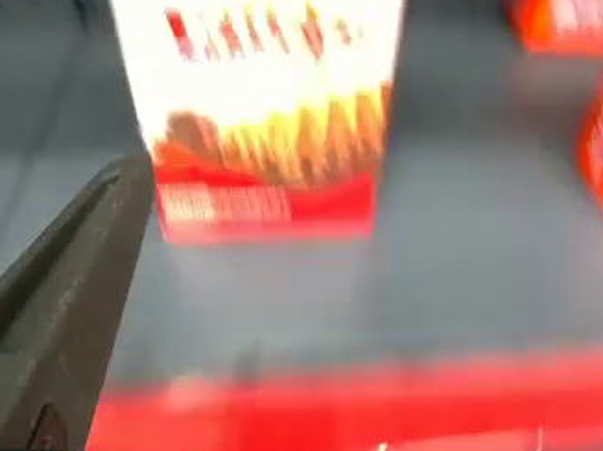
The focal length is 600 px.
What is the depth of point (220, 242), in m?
0.291
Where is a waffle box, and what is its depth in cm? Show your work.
Pixel: (259, 15)
Opposite edges: (132, 91), (398, 34)
Apparent size = √((398 − 132)² + (91 − 34)²) = 272 px
Real size ≈ 11.2 cm
Distance = focal length × real size ÷ apparent size = 600 × 11.2 ÷ 272 = 24.7 cm
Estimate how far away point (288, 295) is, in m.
0.269
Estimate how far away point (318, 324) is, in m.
0.257
